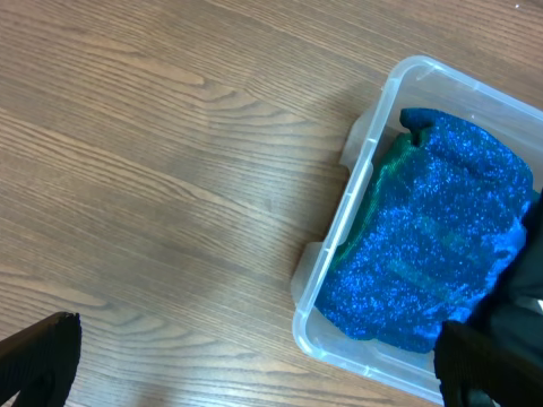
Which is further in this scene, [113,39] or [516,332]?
[113,39]

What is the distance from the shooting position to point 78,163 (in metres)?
0.412

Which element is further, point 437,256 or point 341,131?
point 341,131

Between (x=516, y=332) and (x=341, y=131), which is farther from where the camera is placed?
(x=341, y=131)

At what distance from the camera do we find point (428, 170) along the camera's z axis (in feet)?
1.057

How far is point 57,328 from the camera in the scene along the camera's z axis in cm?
8.4

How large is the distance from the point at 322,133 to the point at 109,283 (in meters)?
0.308

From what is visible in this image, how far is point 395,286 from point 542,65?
380mm

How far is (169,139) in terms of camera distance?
0.426 m

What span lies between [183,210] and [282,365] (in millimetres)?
220

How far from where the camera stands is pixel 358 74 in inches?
17.97

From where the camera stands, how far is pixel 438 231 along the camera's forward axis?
1.089 feet

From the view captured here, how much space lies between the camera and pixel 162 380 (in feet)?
1.387

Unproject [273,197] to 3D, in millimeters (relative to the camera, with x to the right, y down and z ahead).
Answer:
(2, -7, 441)

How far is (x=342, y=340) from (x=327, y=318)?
0.025m

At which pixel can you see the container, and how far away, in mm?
(308, 329), 317 mm

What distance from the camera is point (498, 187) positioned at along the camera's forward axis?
0.341m

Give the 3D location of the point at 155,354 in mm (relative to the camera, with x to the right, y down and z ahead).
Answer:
(-136, 177, 422)
